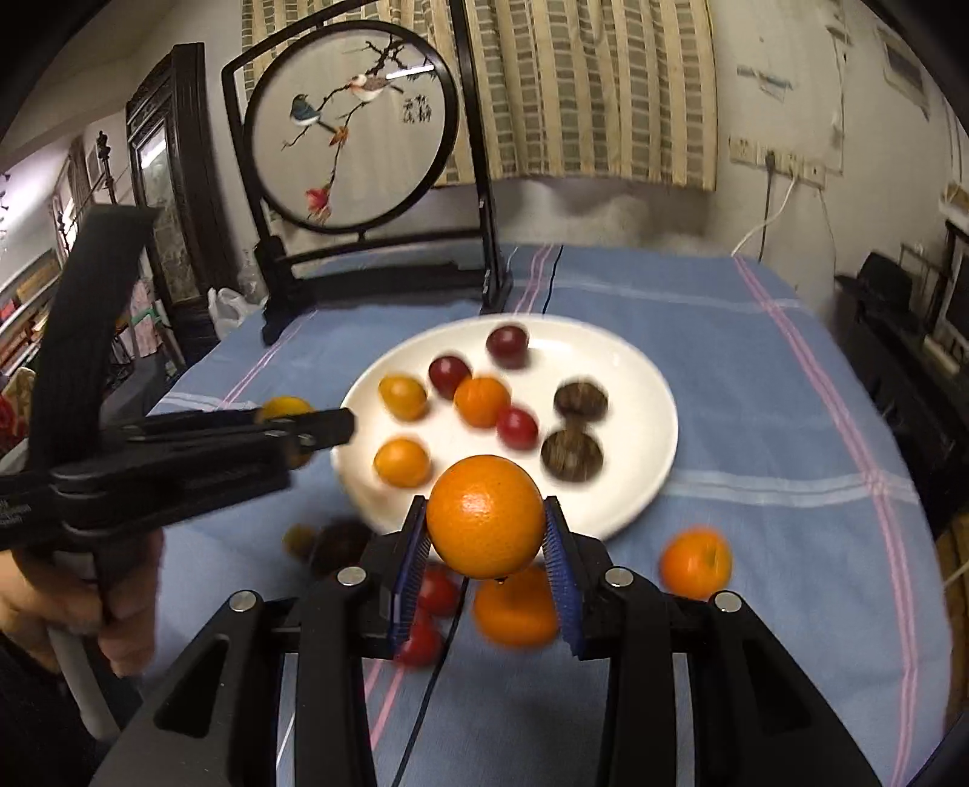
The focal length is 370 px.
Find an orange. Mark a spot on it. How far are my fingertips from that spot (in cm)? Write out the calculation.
Where the fingertips would meet: at (490, 514), depth ≈ 12.9 cm
Orange: at (486, 512), depth ≈ 10.0 cm
Forward = object depth - fingertip depth = 10.0 - 12.9 = -2.9 cm
Right of the fingertips ≈ -0.1 cm
Down from the fingertips ≈ -0.9 cm
Distance = √(forward² + right² + down²) = √((-2.9)² + (-0.1)² + (-0.9)²) = 3.0 cm
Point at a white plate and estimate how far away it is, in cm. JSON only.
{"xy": [637, 433], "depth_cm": 26.2}
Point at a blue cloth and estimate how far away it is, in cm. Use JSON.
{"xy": [788, 460], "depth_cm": 22.5}
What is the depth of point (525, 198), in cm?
96.3
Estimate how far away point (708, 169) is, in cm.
64.1
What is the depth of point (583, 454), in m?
0.236
